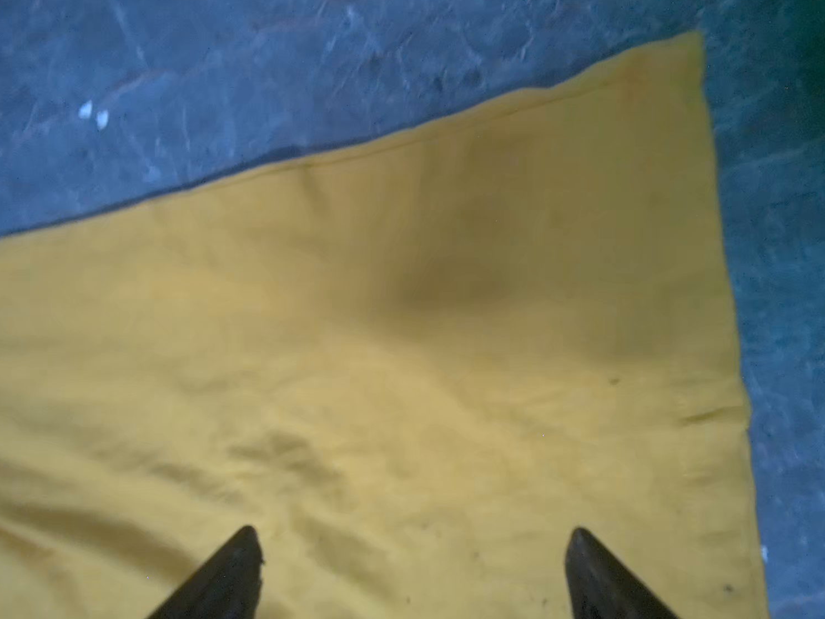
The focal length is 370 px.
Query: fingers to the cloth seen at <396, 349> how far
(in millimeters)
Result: 68 mm
